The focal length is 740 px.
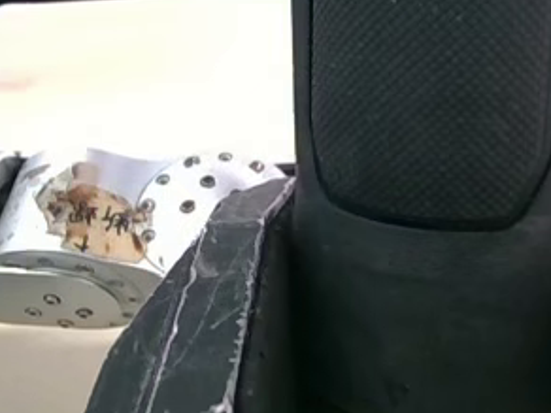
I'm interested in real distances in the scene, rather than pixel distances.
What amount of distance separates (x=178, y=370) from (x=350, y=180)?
23mm

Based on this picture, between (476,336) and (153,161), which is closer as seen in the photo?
(476,336)

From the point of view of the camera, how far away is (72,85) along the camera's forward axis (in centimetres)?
55.6

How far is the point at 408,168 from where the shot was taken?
0.224ft

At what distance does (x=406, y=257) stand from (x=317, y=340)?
0.015 m

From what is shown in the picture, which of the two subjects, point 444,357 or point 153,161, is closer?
point 444,357

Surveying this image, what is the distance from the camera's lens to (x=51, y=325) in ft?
0.879

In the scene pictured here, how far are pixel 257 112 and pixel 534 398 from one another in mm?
450

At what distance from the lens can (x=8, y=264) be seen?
0.253 metres

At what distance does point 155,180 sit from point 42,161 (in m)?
0.041

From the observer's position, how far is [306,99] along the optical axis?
71 millimetres

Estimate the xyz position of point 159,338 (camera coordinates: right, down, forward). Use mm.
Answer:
(-10, 11, 67)

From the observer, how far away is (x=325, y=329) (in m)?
0.080

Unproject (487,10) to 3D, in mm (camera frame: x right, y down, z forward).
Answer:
(18, -17, 61)

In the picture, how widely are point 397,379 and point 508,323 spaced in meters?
0.013

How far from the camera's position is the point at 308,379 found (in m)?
0.083

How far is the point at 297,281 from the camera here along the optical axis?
0.264ft

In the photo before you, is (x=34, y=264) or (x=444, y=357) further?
(x=34, y=264)

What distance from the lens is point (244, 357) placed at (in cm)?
6.3

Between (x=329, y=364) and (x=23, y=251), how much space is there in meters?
0.186

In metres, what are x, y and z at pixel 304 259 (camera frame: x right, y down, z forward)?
(0.003, 0.005, 0.079)
